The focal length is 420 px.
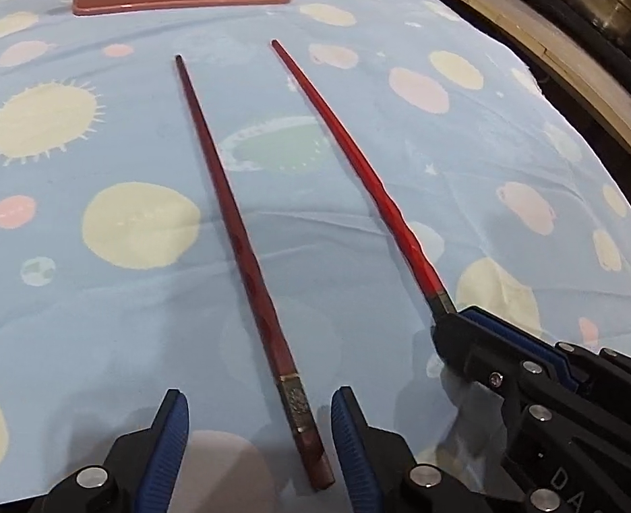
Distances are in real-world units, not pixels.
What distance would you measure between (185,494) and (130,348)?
0.053m

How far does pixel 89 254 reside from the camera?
0.142m

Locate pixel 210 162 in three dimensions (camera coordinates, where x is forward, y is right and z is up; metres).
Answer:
(0.181, -0.046, 0.043)

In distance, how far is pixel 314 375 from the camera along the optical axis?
142 millimetres

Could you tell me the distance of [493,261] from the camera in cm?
20.0

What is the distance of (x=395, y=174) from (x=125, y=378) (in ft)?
0.532

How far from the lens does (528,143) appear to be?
0.289 meters

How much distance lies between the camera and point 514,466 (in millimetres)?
99

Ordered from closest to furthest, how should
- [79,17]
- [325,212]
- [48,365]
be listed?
[48,365] → [325,212] → [79,17]

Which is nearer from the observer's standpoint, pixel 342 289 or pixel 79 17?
pixel 342 289

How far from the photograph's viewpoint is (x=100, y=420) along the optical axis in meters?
0.112

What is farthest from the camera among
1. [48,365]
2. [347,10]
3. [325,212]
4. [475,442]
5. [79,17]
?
[347,10]

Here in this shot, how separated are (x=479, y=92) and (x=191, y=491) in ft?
1.115

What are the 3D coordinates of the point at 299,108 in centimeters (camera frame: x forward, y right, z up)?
(22.4, -0.7, 8.4)

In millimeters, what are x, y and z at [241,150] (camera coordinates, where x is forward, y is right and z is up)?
(193, -34, 51)

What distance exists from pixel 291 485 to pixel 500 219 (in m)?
0.180

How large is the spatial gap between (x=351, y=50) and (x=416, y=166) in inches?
4.83

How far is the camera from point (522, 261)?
0.209 meters

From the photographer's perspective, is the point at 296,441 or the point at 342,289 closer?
the point at 296,441

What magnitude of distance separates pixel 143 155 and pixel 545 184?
10.26 inches

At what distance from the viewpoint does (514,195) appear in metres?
0.241

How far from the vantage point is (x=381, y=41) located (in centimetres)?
31.0
